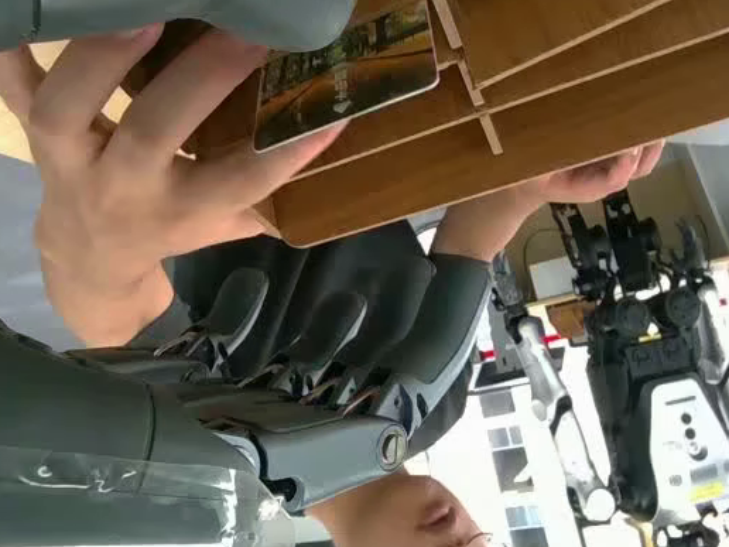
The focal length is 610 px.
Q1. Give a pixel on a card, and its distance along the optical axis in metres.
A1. 346,75, 0.167 m

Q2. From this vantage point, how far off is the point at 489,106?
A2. 0.205 m

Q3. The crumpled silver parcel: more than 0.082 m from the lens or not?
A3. Not in view

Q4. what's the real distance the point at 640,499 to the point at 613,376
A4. 0.357 m

